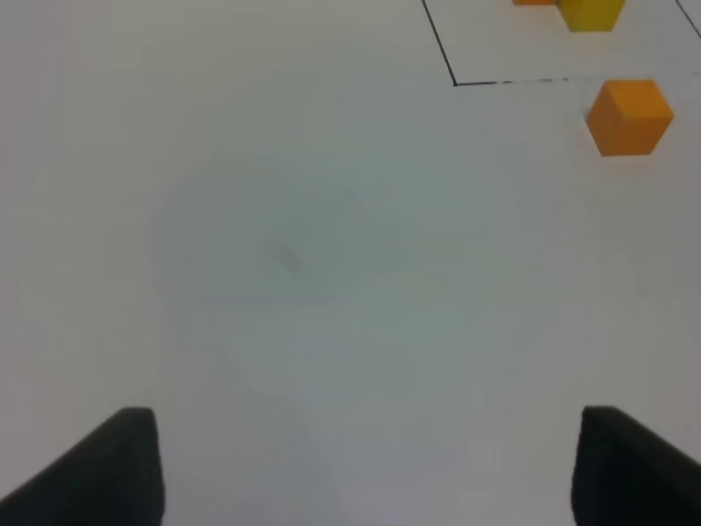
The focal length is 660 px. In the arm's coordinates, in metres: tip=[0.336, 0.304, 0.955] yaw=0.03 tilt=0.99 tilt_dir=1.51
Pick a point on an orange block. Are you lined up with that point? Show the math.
Orange block: at (629, 119)
Going straight down, the gripper lands: below the image
Offset right in the image ≈ 0.216 m
Offset up in the image ≈ 0.299 m
Image right, in the arm's axes = (cos(yaw), sin(yaw)) = (cos(0.03), sin(0.03)) = (1.000, 0.030)
Image up, in the arm's axes = (-sin(yaw), cos(yaw)) = (-0.030, 1.000)
Move = offset right · image right + offset up · image up = 0.216 · (1.000, 0.030) + 0.299 · (-0.030, 1.000) = (0.207, 0.305) m
Goal = tip + move = (0.336, 0.304) + (0.207, 0.305) = (0.543, 0.609) m
Length of the move = √(0.207² + 0.305²) = 0.369 m
Lined up (within 0.02 m)? 0.369 ≥ 0.02, so no
